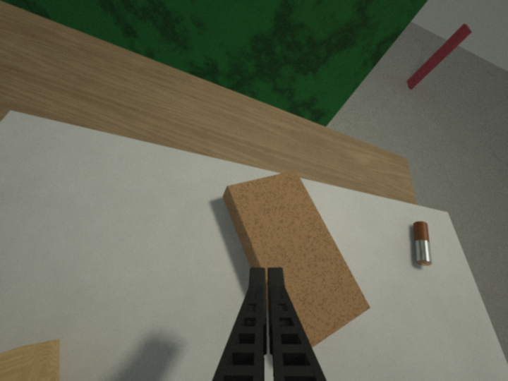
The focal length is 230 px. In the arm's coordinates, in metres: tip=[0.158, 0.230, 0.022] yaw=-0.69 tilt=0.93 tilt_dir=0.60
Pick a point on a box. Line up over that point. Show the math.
Box: pixel (298, 247)
Where the gripper would land if it went straight down: (233, 293)
Error right in the picture ≈ 0.050 m
Error up in the picture ≈ 0.036 m
Picture right, in the arm's axes = (cos(yaw), sin(yaw)) = (cos(-0.69), sin(-0.69)) = (0.771, -0.637)
Picture up, in the arm's axes = (-sin(yaw), cos(yaw)) = (0.637, 0.771)
Move = error right · picture right + error up · picture up = 0.050 · (0.771, -0.637) + 0.036 · (0.637, 0.771) = (0.061, -0.004) m
Target = tip + move = (0.158, 0.230) + (0.061, -0.004) = (0.219, 0.226) m
Distance to move = √(0.061² + (-0.004)²) = 0.061 m
Lined up before moving (within 0.02 m)? 0.061 ≥ 0.02, so no
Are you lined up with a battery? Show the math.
Battery: pixel (422, 243)
Where the gripper would land if it went straight down: (233, 293)
Error right in the picture ≈ 0.211 m
Error up in the picture ≈ 0.055 m
Picture right, in the arm's axes = (cos(yaw), sin(yaw)) = (cos(-0.69), sin(-0.69)) = (0.771, -0.637)
Picture up, in the arm's axes = (-sin(yaw), cos(yaw)) = (0.637, 0.771)
Move = error right · picture right + error up · picture up = 0.211 · (0.771, -0.637) + 0.055 · (0.637, 0.771) = (0.198, -0.092) m
Target = tip + move = (0.158, 0.230) + (0.198, -0.092) = (0.356, 0.138) m
Distance to move = √(0.198² + (-0.092)²) = 0.218 m
Lined up (within 0.02 m)? 0.218 ≥ 0.02, so no
